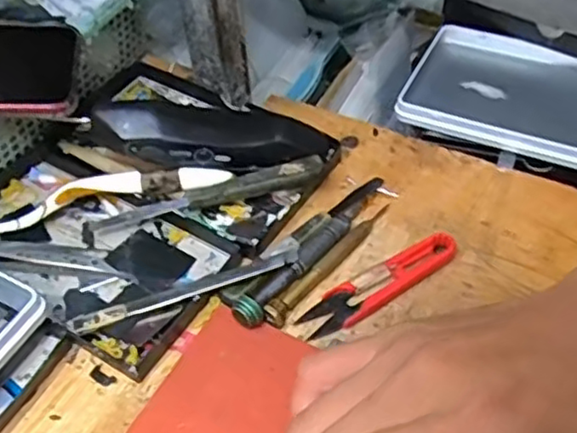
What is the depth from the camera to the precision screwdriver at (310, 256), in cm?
39.7
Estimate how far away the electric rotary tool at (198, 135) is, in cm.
42.2
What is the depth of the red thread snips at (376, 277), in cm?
38.3
